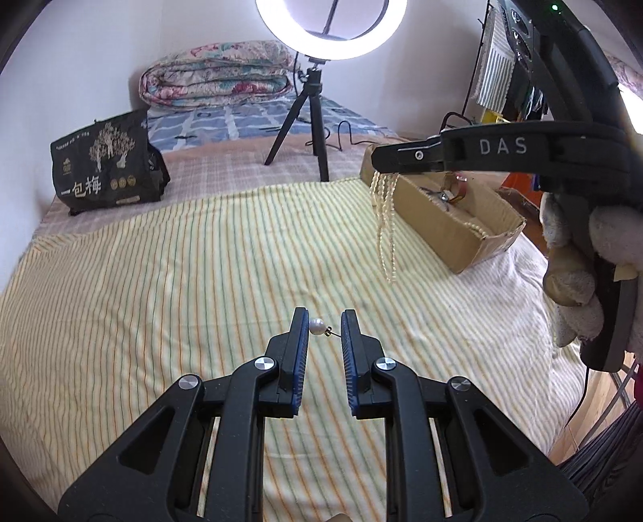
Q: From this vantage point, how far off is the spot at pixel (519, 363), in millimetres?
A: 189 millimetres
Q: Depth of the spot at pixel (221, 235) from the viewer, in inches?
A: 11.0 inches
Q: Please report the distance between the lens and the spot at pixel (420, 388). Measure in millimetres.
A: 62 millimetres
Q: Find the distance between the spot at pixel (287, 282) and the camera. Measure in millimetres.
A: 242 millimetres
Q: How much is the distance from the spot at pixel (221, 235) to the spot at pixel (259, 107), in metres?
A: 0.865 metres
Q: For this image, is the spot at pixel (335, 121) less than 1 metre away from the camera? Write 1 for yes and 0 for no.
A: 1
